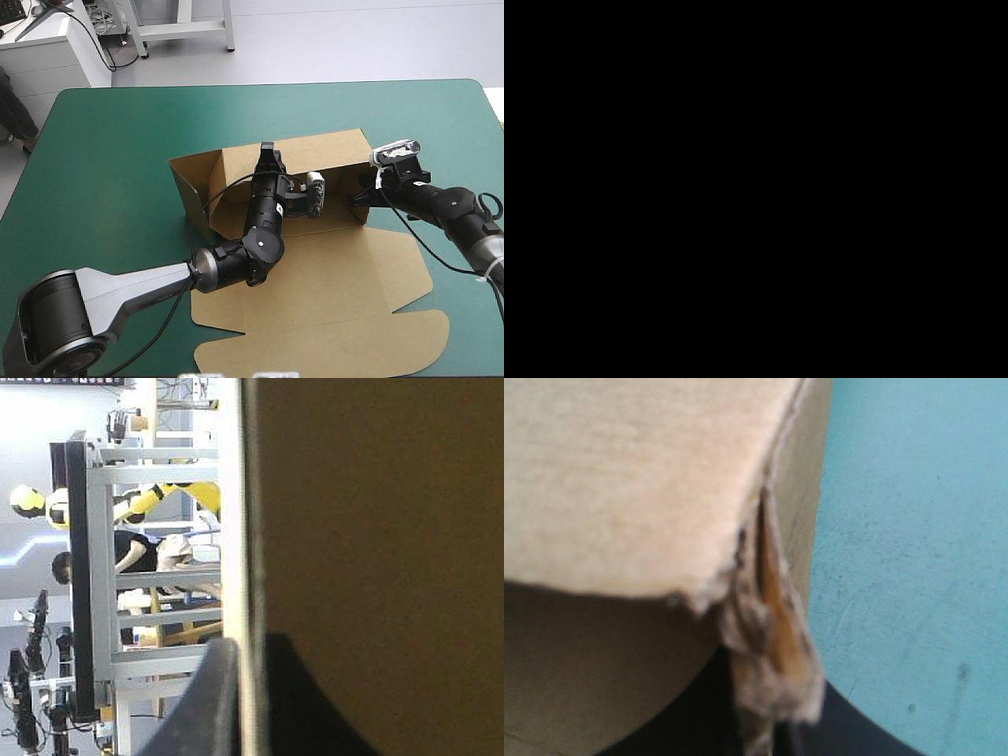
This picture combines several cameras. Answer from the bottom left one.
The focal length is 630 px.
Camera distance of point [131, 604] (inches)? 120 in
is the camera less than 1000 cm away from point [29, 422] yep
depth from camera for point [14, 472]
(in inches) 201 in
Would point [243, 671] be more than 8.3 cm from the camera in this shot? yep
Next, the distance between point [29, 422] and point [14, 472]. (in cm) 43 cm
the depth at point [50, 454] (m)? 5.02 m
